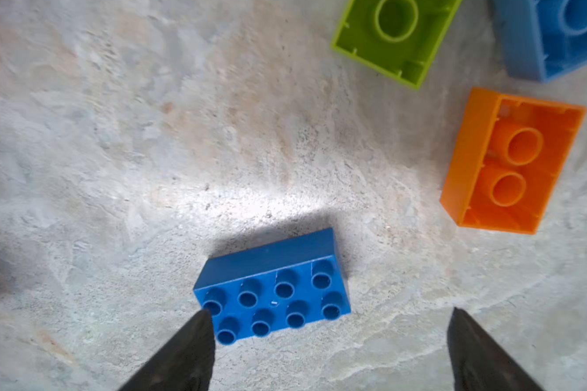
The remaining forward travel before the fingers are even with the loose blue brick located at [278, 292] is 0.024 meters.
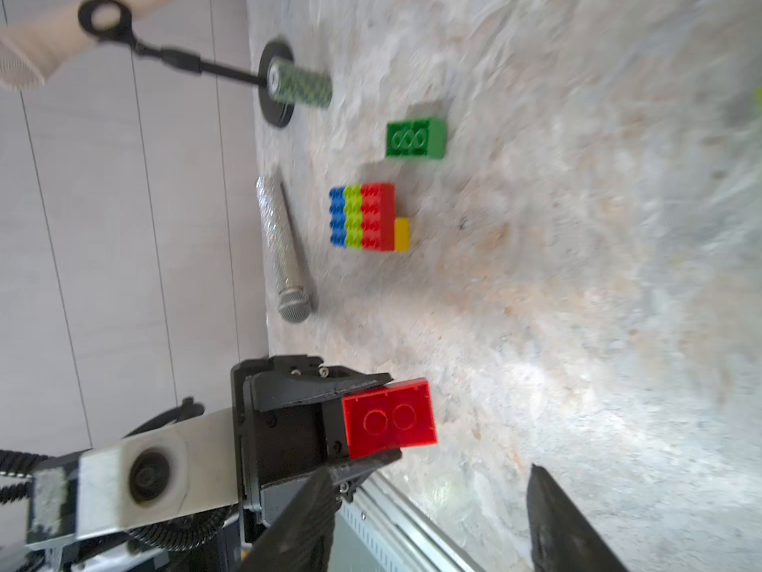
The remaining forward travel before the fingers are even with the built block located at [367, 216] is 0.290 meters.
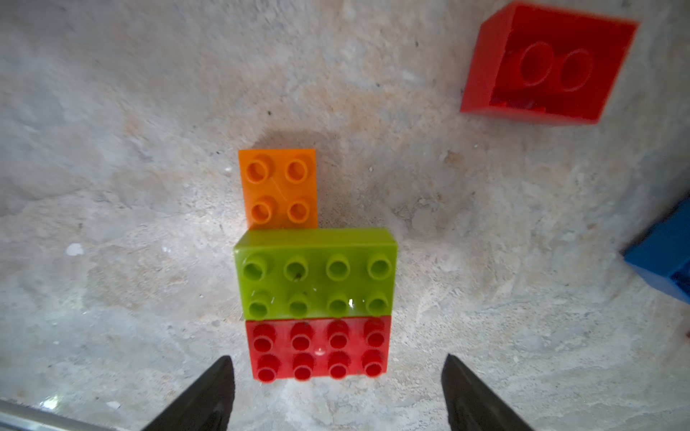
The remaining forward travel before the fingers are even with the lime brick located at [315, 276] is 0.016 meters.
